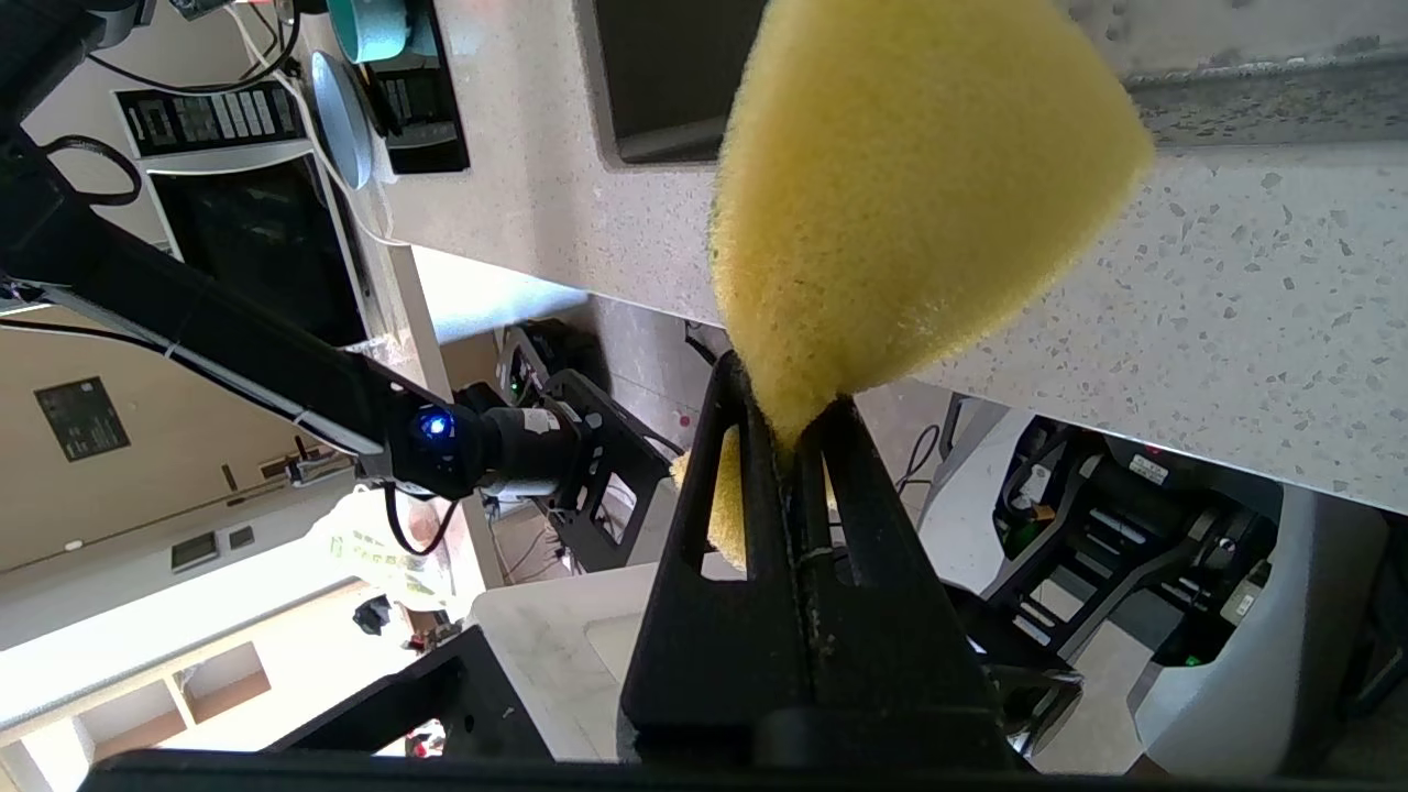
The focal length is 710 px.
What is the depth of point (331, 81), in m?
1.024
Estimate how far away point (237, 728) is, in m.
4.536
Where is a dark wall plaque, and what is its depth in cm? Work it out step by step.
Position in the image: (81, 418)
Edge pixels: (66, 383), (98, 454)
Size in the image = √((98 - 66)² + (454 - 383)²) = 78 px
Real size ≈ 29.9 cm
Depth = focal length · real size / size in the image = 710 · 29.9 / 78 = 272.2 cm
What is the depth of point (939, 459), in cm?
121.7
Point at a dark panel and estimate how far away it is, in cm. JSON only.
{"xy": [208, 111], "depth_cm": 114.5}
